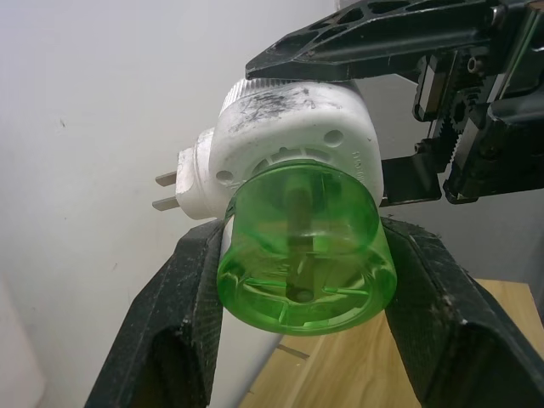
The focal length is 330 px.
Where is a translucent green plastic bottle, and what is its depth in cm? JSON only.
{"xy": [307, 269], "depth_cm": 7.1}
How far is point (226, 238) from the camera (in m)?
0.08
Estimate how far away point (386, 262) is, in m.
0.07
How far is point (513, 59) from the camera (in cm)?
8.2
